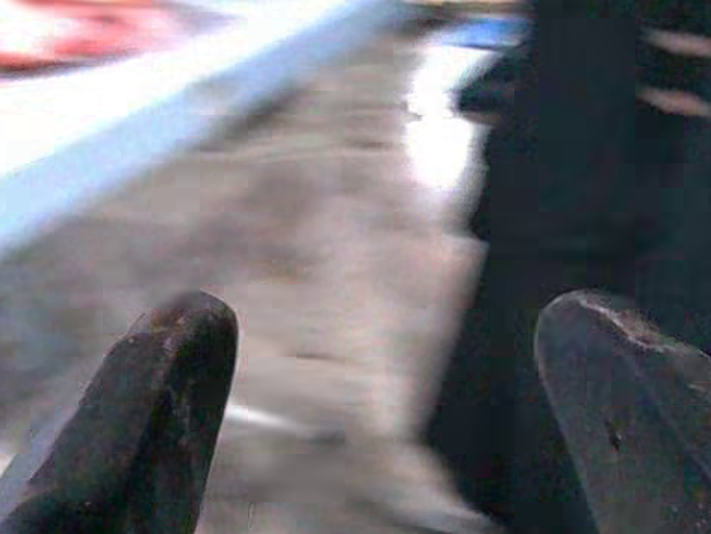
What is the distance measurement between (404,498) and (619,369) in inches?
36.60

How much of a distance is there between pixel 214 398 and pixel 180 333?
1.4 cm

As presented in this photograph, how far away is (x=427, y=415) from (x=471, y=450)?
0.099 meters

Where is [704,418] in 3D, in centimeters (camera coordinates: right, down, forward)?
(3.6, 1.6, 6.4)

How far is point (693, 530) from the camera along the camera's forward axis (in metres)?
0.061

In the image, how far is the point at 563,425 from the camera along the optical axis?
9.4 centimetres

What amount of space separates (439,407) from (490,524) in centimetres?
18.1

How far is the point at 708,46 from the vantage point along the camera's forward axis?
1.291 feet

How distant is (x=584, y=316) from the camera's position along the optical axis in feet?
0.288

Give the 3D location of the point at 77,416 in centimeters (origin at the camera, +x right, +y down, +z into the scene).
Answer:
(-2.9, 1.6, 6.4)

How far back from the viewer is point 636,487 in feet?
0.236

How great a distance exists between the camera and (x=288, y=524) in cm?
91.2

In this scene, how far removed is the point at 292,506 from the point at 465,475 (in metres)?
0.281

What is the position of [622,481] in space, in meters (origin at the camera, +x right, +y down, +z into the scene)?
(0.033, 0.027, 0.075)

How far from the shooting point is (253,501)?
0.943m

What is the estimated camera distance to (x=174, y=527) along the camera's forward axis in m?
0.071

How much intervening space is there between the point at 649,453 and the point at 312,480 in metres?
0.960

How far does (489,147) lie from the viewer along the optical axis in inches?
24.56
